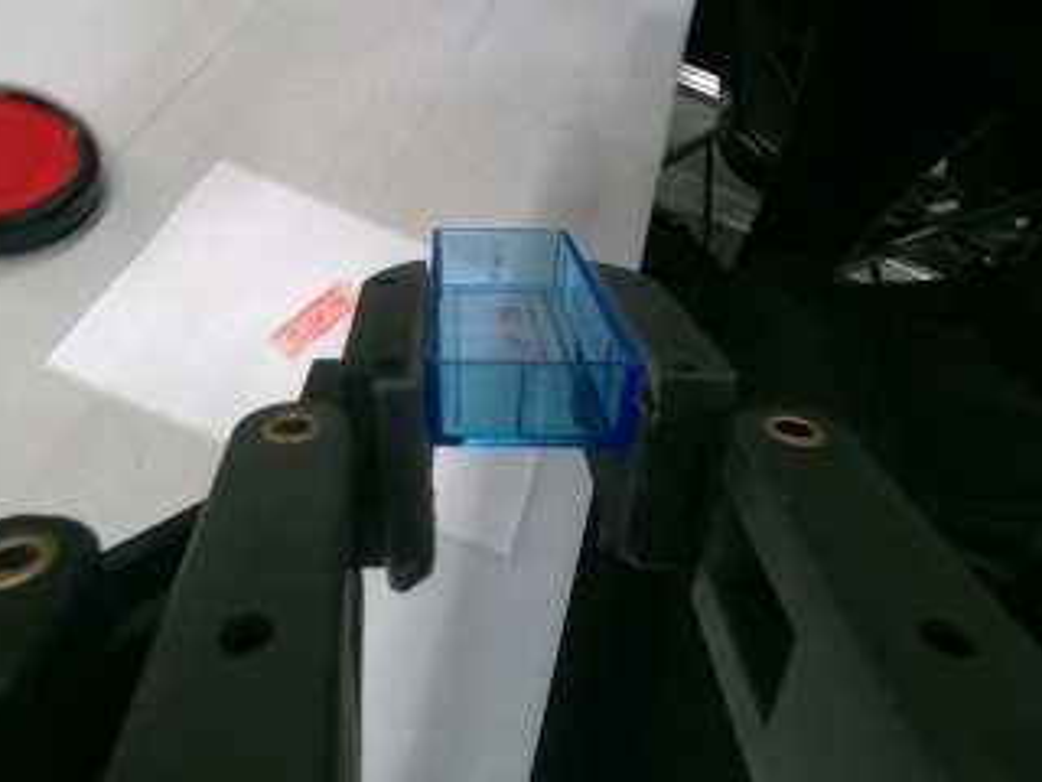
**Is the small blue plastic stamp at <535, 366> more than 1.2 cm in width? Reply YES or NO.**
YES

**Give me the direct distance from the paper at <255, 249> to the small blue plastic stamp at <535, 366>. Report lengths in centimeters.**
Somewhere around 18.7 cm.

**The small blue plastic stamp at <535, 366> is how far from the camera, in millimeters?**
It's roughly 87 mm from the lens.

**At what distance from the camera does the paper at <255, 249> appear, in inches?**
The camera is 9.8 in from the paper at <255, 249>.

